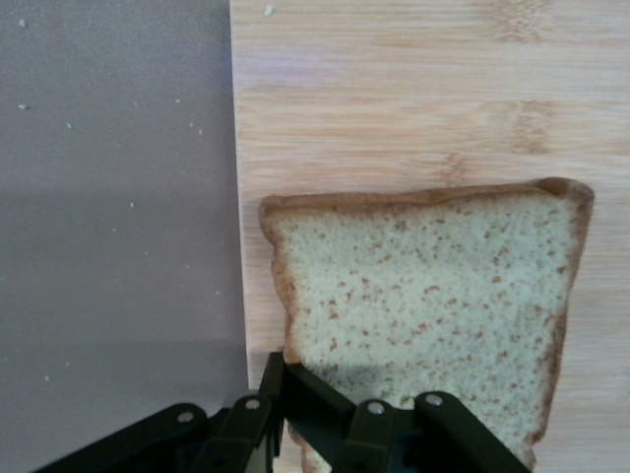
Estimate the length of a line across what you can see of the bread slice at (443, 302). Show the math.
Physical size ~ 13.0 cm
Opposite edges: (273, 268), (565, 327)
Size in the image = sqrt((565 - 273)**2 + (327 - 268)**2) = 298 px
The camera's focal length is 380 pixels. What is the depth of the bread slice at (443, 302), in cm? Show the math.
Depth = focal length * physical size / size in the image = 380 * 13.0 / 298 = 16.6 cm
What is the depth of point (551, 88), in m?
0.136
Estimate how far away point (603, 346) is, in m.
0.168
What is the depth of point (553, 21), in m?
0.130
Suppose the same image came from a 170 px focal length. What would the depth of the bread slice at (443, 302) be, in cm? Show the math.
Depth = focal length * physical size / size in the image = 170 * 13.0 / 298 = 7.4 cm
